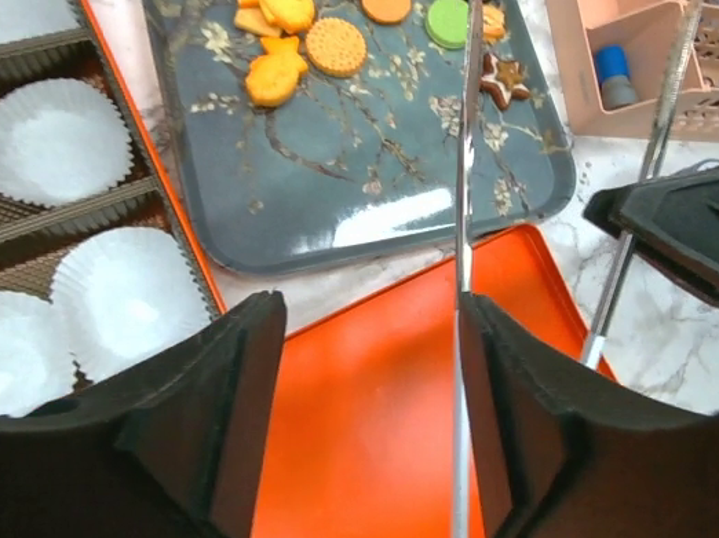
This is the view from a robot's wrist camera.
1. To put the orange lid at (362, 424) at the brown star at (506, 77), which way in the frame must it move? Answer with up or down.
Up.
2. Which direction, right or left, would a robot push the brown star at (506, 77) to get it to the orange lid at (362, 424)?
Left.
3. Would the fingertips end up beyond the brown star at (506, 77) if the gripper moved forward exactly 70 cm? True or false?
True.
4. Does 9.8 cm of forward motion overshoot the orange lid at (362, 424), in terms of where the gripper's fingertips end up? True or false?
True.
